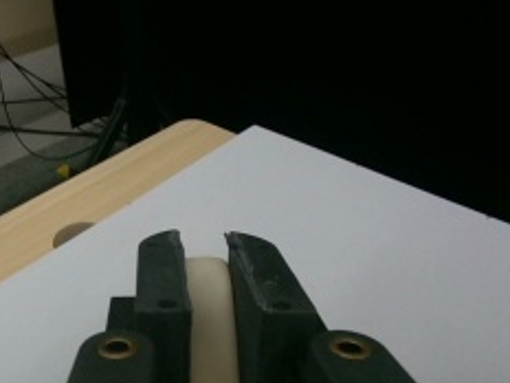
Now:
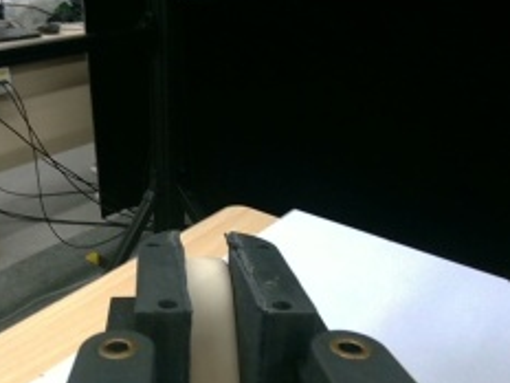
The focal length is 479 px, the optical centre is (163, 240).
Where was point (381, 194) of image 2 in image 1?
[367, 106]
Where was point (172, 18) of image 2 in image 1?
out of view
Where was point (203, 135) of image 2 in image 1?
[178, 35]
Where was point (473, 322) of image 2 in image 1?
[439, 268]
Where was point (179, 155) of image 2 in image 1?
[152, 58]
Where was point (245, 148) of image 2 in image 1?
[222, 51]
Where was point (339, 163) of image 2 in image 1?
[324, 70]
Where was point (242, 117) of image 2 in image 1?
[220, 14]
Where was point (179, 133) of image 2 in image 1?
[151, 32]
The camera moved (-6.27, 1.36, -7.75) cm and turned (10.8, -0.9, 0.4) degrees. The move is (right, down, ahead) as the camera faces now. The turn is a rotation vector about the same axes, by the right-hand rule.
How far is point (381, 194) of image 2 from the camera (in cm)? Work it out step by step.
In image 1: (367, 106)
Lens distortion: small
With the camera's turn undone = (367, 106) rotated by (-10.8, 0.9, -0.4) degrees = (368, 198)
Disparity in x = 368 - 381 = -13 px
Pixels from centre = 368 - 163 = 205 px
Depth = (focal length * move right - pixels from centre * move ahead) / disparity = (479 * (-6.27) - 205 * (-7.75)) / (-13) = (-3003.33 - (-1588.75)) / (-13) = -1414.58 / (-13) = 108.8 cm
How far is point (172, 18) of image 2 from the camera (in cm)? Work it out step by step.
In image 1: out of view, so can't triangulate
Estimated depth: about 129.7 cm
